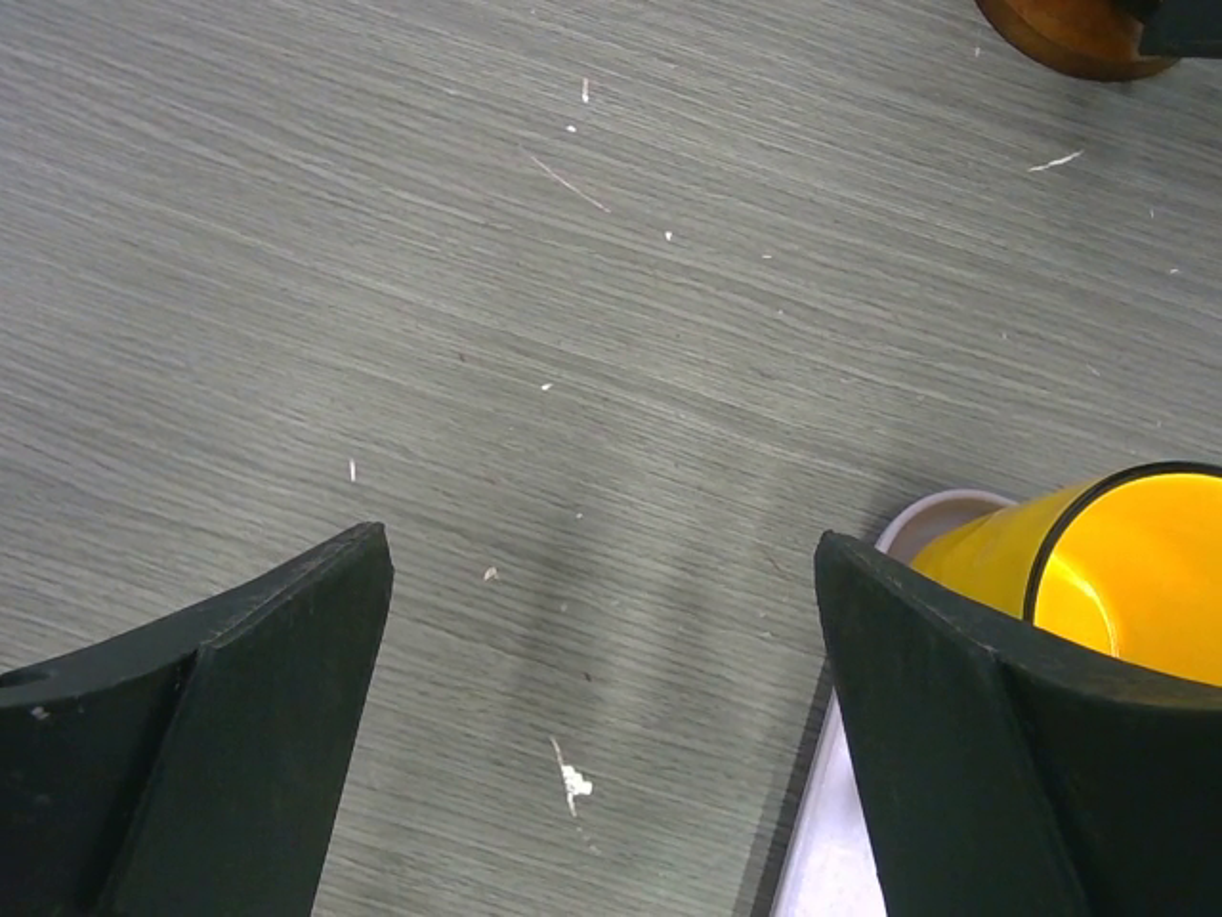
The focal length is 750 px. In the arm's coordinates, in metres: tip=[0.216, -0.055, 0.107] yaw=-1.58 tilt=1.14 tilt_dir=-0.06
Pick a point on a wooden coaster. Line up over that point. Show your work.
Wooden coaster: pixel (1083, 39)
Spot straight below the gripper: (571, 589)
Error right in the image ≈ 0.196 m
Error up in the image ≈ 0.215 m
Image right, in the arm's axes = (cos(yaw), sin(yaw)) = (cos(-1.58), sin(-1.58)) = (-0.009, -1.000)
Image up, in the arm's axes = (-sin(yaw), cos(yaw)) = (1.000, -0.009)
Move = error right × image right + error up × image up = 0.196 × (-0.009, -1.000) + 0.215 × (1.000, -0.009) = (0.213, -0.198) m
Goal = tip + move = (0.216, -0.055) + (0.213, -0.198) = (0.429, -0.253) m
Length of the move = √(0.213² + (-0.198)²) = 0.291 m
Lined up before moving (within 0.02 m)? 0.291 ≥ 0.02, so no
